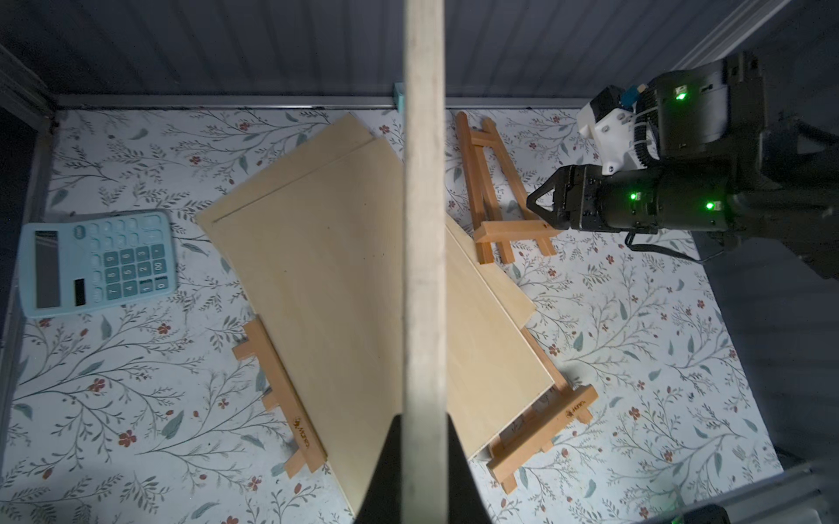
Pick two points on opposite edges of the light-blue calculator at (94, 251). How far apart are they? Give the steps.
True span ≈ 12.0 cm
Edge pixels: (91, 219), (101, 309)
Apparent span = sqrt((101 - 91)^2 + (309 - 219)^2) = 91 px
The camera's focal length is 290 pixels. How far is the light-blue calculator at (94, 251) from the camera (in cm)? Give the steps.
Depth = focal length * true span / apparent span = 290 * 12.0 / 91 = 38.2 cm
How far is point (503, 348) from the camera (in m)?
0.419
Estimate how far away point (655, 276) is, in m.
0.565
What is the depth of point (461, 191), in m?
0.545
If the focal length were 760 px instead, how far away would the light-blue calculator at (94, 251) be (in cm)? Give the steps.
Depth = focal length * true span / apparent span = 760 * 12.0 / 91 = 100.2 cm
